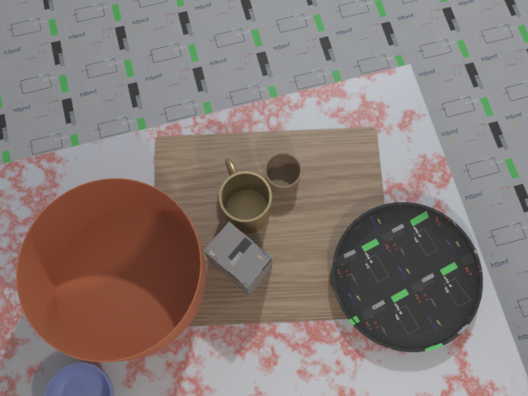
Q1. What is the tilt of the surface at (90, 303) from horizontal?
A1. approx. 0°

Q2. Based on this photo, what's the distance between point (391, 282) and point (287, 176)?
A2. approx. 24.0cm

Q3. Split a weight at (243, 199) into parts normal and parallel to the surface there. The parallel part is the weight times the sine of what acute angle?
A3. approx. 0°

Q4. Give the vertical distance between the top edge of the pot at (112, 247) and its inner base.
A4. approx. 12.7cm

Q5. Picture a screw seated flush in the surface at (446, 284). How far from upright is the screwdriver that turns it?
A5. approx. 0°

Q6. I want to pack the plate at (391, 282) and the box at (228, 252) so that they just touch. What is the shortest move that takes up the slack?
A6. approx. 9.3cm

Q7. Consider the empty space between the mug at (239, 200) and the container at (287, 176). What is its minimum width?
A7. approx. 1.3cm

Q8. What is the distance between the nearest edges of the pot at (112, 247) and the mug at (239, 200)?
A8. approx. 5.0cm

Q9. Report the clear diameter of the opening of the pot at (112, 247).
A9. approx. 25.1cm

